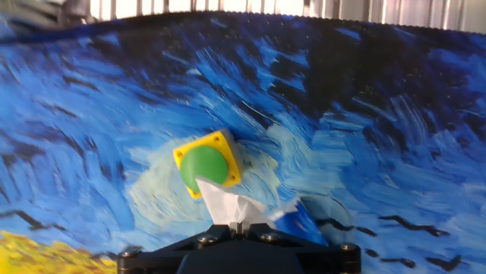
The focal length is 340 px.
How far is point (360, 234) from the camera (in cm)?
48.0
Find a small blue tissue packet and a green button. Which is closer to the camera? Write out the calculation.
Small blue tissue packet: pixel (292, 220), depth ≈ 46.2 cm
Green button: pixel (203, 163), depth ≈ 40.9 cm
Depths: 40.9 < 46.2
Closer to the camera: green button
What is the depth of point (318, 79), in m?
0.471
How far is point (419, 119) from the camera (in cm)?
45.9
